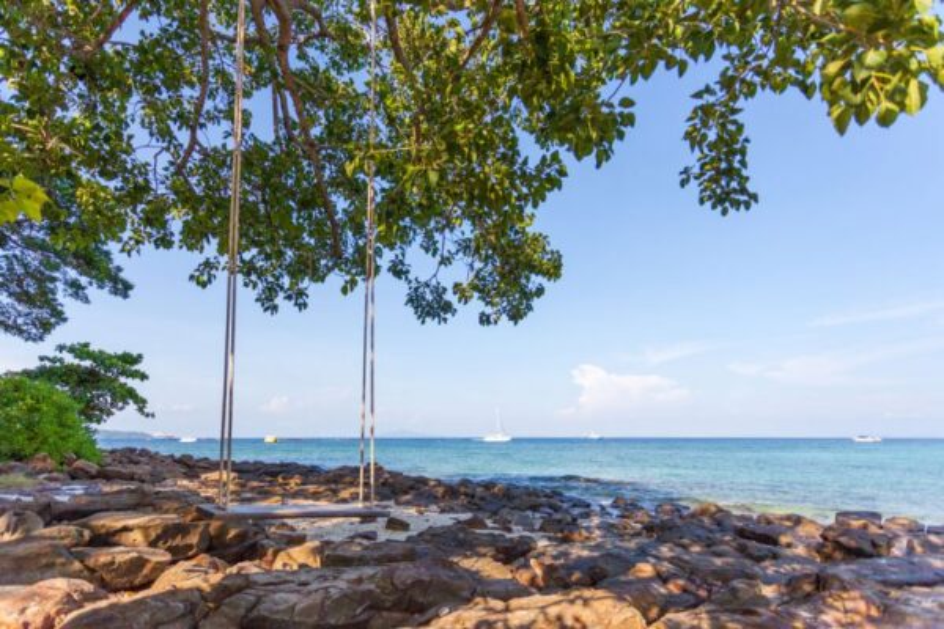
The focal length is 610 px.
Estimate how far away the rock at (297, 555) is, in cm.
434.8
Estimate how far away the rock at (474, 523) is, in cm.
707.8
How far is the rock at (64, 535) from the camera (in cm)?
402.7
